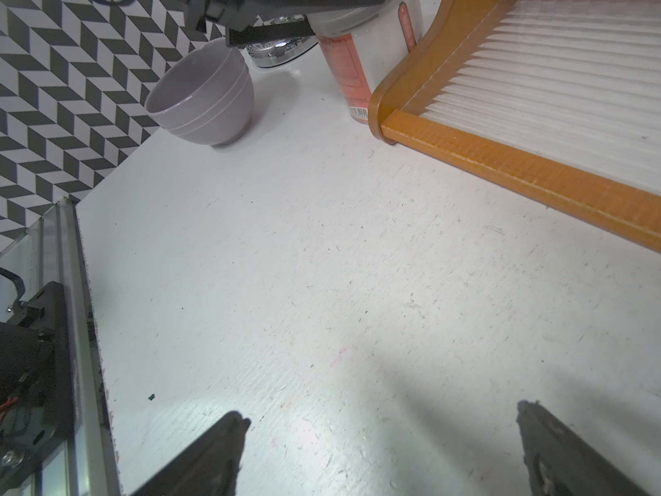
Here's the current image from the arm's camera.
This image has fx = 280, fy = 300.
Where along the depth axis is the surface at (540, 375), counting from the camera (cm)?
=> Roughly 11.5 cm.
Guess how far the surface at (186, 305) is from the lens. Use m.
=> Roughly 0.244 m.
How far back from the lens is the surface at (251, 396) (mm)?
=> Roughly 177 mm.
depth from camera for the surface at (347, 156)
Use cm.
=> Roughly 24.6 cm.
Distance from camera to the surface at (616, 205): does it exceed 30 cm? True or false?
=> False.
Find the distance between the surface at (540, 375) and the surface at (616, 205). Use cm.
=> Roughly 8.3 cm.
